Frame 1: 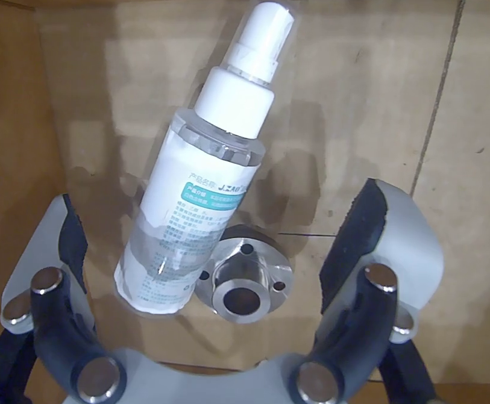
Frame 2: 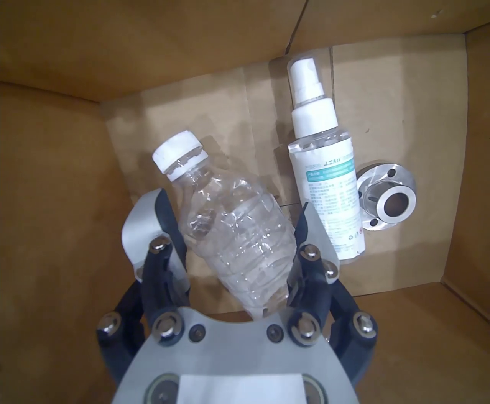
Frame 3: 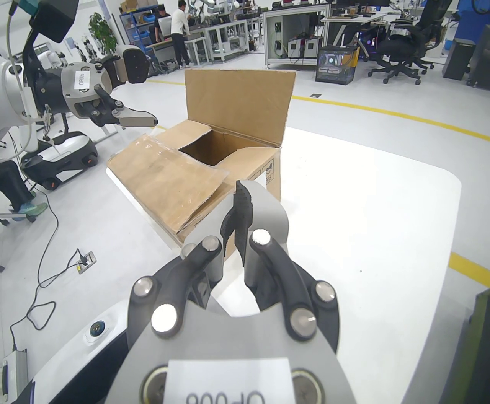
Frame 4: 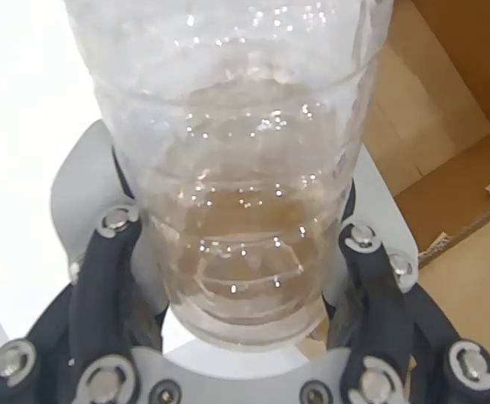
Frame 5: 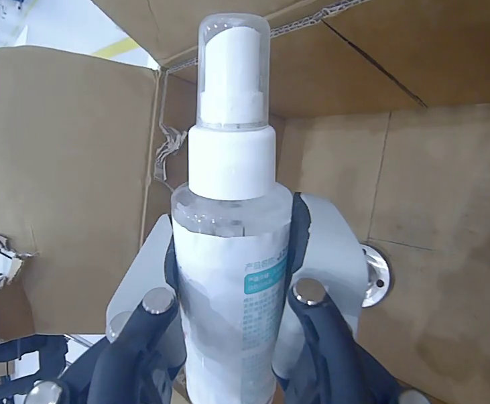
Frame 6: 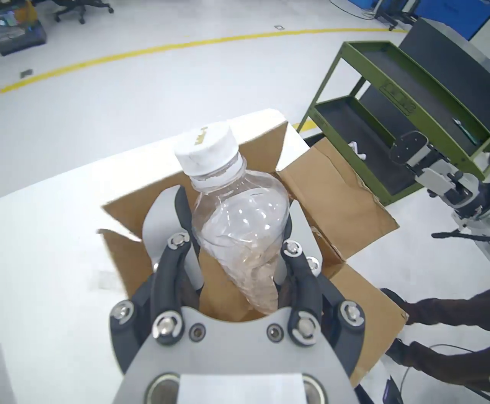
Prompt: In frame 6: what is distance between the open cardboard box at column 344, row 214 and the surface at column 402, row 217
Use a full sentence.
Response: Measured in 3D, the distance from the open cardboard box at column 344, row 214 to the surface at column 402, row 217 is 1459 millimeters.

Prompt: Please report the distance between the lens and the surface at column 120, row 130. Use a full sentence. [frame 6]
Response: The photo places the surface at column 120, row 130 at a depth of 1336 millimeters.

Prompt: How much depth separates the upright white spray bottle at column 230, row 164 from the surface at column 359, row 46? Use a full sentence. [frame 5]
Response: The additional distance from the camera to the surface at column 359, row 46, beyond the upright white spray bottle at column 230, row 164, is 88 millimeters.

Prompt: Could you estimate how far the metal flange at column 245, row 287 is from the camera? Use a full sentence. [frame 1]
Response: The metal flange at column 245, row 287 appears at a camera distance of 137 millimeters.

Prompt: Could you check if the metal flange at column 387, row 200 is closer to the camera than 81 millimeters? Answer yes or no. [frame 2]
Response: No

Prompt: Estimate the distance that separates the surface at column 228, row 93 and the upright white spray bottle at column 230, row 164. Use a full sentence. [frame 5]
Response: The upright white spray bottle at column 230, row 164 lies at a distance from the surface at column 228, row 93 of about 20 millimeters.

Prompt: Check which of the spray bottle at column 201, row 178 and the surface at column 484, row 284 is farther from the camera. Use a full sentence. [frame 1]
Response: Of the spray bottle at column 201, row 178 and the surface at column 484, row 284, the one farther from the camera is the surface at column 484, row 284.

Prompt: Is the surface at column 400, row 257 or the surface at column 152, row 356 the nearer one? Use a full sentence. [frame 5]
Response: Comparing the surface at column 400, row 257 and the surface at column 152, row 356, the smaller distance from the camera belongs to the surface at column 152, row 356.

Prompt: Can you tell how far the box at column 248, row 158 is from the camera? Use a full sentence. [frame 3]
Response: The distance from the camera to the box at column 248, row 158 comes out to 338 millimeters.

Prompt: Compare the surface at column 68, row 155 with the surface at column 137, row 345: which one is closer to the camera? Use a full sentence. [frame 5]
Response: Comparing how far the surface at column 68, row 155 and the surface at column 137, row 345 are from the camera, the nearer is the surface at column 137, row 345.

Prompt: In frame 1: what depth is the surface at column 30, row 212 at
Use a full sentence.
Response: The distance between the lens and the surface at column 30, row 212 is 120 millimeters.

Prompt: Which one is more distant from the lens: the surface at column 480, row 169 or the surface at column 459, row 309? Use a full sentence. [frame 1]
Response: Measured from the camera, the farther of the surface at column 480, row 169 and the surface at column 459, row 309 is the surface at column 459, row 309.

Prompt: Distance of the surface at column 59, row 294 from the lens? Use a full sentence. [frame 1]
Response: The surface at column 59, row 294 sits 73 millimeters from the camera.

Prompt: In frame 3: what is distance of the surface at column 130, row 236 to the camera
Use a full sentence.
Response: Measured from the camera, the surface at column 130, row 236 is 1262 millimeters away.

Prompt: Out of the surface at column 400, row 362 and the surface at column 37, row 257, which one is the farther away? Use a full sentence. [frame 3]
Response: Given the surface at column 400, row 362 and the surface at column 37, row 257, the farther one from the lens is the surface at column 37, row 257.

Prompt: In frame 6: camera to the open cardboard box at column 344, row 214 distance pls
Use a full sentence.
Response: By my estimate, the open cardboard box at column 344, row 214 is 360 millimeters from the camera.

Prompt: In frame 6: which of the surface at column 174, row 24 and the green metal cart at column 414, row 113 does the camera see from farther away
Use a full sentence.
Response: When the surface at column 174, row 24 and the green metal cart at column 414, row 113 are compared by camera distance, the farther is the surface at column 174, row 24.

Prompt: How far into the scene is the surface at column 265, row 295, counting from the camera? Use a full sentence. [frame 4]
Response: In camera coordinates, the surface at column 265, row 295 has a depth of 105 millimeters.

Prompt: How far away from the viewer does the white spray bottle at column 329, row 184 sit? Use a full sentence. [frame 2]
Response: The estimated depth of the white spray bottle at column 329, row 184 from the camera is 117 millimeters.

